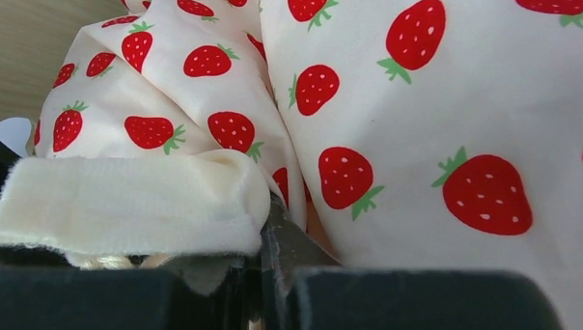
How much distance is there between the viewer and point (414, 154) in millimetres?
108

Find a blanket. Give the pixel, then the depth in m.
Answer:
(125, 206), 0.086 m

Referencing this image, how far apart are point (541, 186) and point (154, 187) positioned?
0.082m

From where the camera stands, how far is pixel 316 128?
0.419ft

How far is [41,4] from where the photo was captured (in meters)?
0.250

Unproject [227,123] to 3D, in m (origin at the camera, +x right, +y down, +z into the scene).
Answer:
(-0.021, -0.014, 0.136)

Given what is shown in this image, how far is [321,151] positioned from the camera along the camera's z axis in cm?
12.4

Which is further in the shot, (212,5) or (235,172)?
(212,5)

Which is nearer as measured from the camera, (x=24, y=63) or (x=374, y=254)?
(x=374, y=254)

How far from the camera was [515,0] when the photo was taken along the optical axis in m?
0.100

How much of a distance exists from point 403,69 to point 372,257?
1.96 inches

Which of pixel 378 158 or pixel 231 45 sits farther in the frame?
pixel 231 45

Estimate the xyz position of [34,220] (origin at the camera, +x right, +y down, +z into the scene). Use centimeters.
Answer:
(-5.2, 1.1, 8.1)

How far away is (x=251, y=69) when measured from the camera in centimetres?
15.3

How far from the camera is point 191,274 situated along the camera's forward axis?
73 millimetres

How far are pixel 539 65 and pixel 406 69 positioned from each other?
0.095 feet

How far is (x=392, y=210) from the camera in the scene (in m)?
0.110

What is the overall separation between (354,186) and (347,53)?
4.0cm
